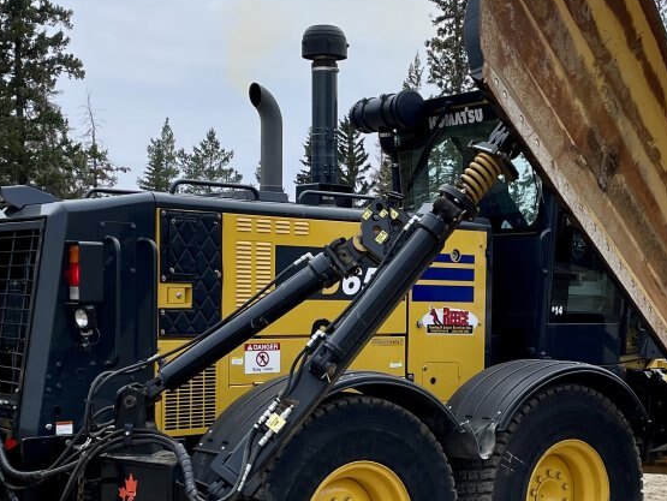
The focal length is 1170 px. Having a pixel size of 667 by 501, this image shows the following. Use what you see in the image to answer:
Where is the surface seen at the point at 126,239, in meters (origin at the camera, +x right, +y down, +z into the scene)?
(-0.86, -0.04, 5.03)

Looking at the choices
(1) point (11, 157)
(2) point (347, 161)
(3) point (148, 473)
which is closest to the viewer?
(3) point (148, 473)

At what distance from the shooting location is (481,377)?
5.64 meters

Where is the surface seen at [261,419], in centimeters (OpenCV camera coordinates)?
(-27, 65, 453)

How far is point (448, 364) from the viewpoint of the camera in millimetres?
5929

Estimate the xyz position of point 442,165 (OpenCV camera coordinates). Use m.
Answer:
(0.63, -0.49, 6.76)

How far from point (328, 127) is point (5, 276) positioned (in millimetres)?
2127

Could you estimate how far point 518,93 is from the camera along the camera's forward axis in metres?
4.92

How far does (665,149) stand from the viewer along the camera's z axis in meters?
5.74

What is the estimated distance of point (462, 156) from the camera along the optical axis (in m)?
6.64

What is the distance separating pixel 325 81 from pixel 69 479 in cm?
285

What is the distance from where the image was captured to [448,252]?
5.91 metres

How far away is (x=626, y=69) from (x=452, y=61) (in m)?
30.0

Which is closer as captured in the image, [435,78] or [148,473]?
[148,473]

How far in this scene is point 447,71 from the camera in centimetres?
3571

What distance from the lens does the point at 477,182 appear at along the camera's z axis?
5002mm

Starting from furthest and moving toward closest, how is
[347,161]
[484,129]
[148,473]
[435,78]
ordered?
[435,78]
[347,161]
[484,129]
[148,473]

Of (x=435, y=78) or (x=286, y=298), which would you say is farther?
(x=435, y=78)

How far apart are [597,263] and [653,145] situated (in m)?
0.85

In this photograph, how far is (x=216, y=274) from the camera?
5243 mm

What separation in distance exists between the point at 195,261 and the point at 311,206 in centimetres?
101

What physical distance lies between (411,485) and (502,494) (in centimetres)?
61
